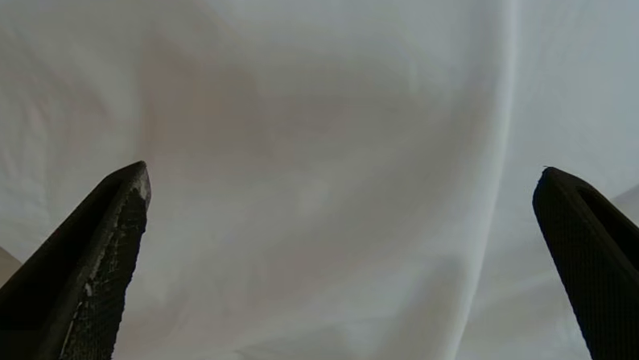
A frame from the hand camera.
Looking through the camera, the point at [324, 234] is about 18.0cm away.
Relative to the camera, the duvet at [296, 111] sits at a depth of 15.3cm.
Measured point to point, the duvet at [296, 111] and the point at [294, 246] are 5.3cm apart.
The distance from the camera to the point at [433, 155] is 15.8cm.
